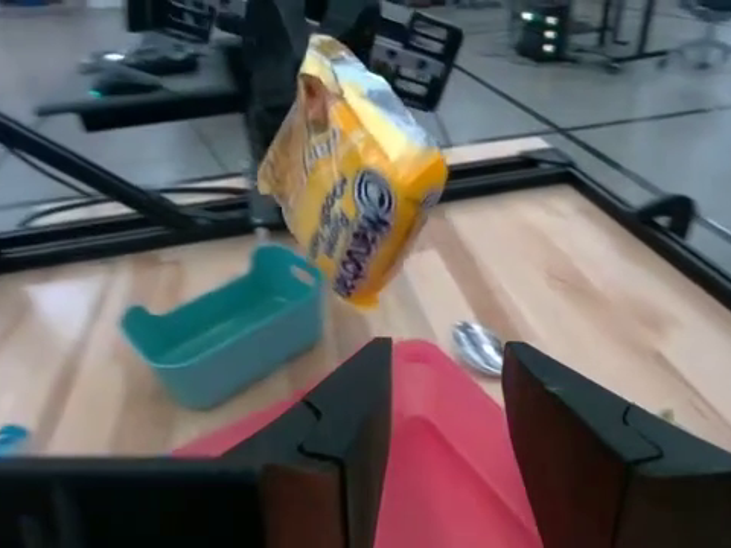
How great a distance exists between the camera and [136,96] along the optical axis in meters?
0.960

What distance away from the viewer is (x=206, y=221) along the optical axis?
23.98 inches

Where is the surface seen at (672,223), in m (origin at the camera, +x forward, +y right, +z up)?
(0.542, 0.353, 0.059)

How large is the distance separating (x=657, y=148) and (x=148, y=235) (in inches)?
124.34

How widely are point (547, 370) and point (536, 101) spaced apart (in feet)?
13.540

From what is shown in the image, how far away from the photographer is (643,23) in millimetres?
4336

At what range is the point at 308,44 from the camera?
249 millimetres

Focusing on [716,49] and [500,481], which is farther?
[716,49]

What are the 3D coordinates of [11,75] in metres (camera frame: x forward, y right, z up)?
(3.399, -2.292, 1.293)

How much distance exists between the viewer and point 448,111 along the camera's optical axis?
3682 millimetres

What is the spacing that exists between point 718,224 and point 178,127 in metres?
2.306

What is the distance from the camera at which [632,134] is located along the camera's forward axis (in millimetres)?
3105

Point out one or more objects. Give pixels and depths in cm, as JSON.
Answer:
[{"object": "tray", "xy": [434, 455], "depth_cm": 34.3}, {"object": "metal spoon", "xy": [472, 349], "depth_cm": 39.8}]

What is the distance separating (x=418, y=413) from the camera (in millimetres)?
372

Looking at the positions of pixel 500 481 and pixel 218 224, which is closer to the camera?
pixel 500 481

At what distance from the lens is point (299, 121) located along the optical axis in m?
0.248

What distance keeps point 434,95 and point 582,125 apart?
338.9 centimetres
